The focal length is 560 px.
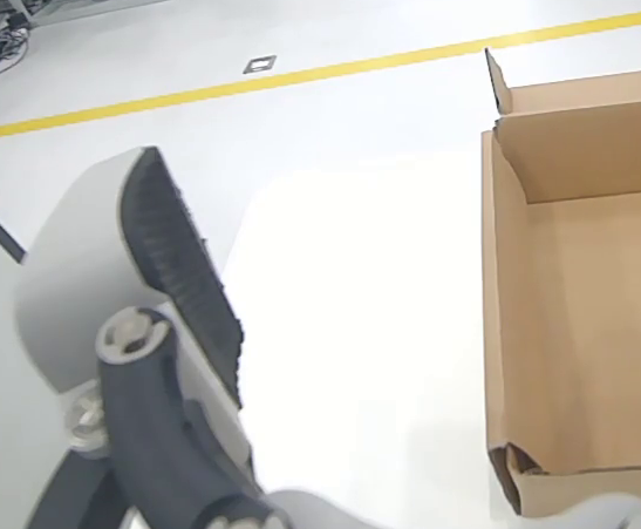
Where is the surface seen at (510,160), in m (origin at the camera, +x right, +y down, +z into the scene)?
(0.127, -0.069, 0.363)

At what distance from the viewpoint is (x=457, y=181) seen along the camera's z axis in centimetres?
42.9

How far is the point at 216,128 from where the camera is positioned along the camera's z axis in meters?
2.112

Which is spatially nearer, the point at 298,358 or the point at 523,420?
the point at 523,420

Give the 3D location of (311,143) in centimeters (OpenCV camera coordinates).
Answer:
(-3.5, -39.7, 187.6)

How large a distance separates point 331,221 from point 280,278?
59 millimetres

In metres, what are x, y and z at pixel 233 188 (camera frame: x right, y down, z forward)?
(-0.270, -0.241, 1.847)

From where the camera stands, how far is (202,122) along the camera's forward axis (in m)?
2.175

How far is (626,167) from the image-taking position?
0.342 meters

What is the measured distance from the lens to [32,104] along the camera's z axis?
277.3 cm

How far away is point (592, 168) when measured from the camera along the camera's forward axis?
0.349 m

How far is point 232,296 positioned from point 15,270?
0.946 feet

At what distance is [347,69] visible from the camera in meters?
2.115

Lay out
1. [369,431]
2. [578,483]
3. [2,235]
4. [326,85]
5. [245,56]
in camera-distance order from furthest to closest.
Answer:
[245,56], [326,85], [2,235], [369,431], [578,483]

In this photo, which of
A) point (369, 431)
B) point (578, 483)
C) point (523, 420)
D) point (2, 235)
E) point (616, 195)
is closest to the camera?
point (578, 483)

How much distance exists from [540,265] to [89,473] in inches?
11.85

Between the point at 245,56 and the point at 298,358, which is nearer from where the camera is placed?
the point at 298,358

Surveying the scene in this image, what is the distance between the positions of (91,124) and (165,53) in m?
0.535

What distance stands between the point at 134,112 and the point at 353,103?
0.975m

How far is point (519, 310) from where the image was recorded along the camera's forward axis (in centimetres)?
27.2

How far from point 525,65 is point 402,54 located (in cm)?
49.7

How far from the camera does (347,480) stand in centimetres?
30.9
